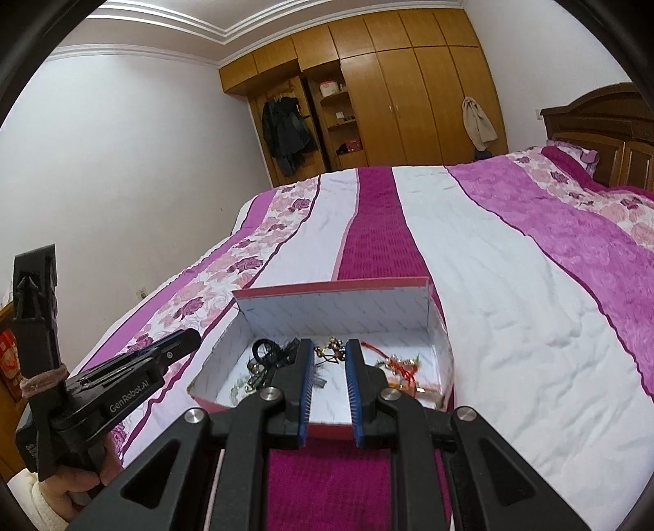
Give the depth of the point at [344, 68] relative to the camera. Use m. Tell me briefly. The depth of the point at [344, 68] is 1.86 m.
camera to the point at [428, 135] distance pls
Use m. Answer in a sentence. Along the camera's viewing axis, the point at [428, 135] is 2.05 m out.
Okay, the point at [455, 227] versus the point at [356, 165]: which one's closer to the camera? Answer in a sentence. Weighing the point at [455, 227] against the point at [356, 165] for camera distance, the nearer is the point at [455, 227].
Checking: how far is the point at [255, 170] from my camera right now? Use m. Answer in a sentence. The camera sees the point at [255, 170] at a depth of 2.86 m.
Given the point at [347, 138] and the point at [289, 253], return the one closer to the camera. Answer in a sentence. Between the point at [289, 253] and the point at [347, 138], the nearer to the camera turns out to be the point at [289, 253].
